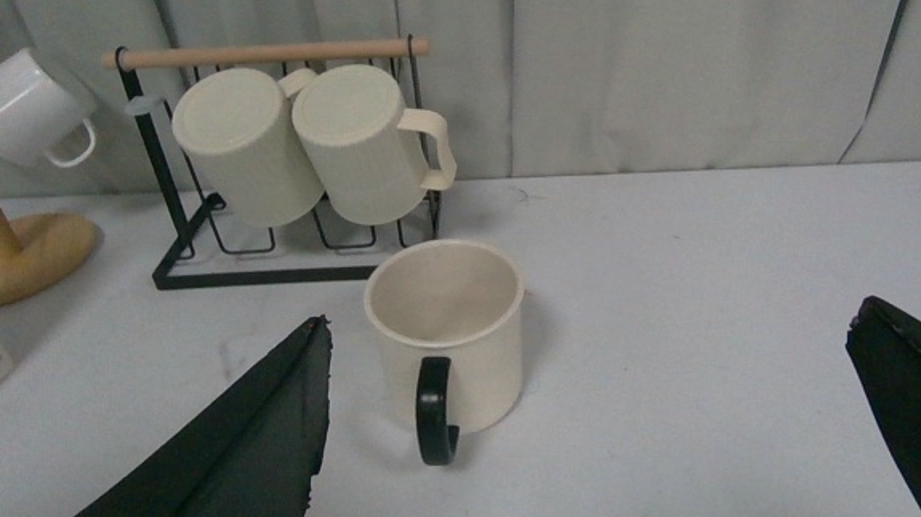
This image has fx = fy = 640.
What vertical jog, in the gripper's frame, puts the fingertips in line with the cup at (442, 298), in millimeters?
down: 222 millimeters
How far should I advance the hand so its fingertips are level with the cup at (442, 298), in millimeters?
262 millimeters
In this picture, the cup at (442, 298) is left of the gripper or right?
left
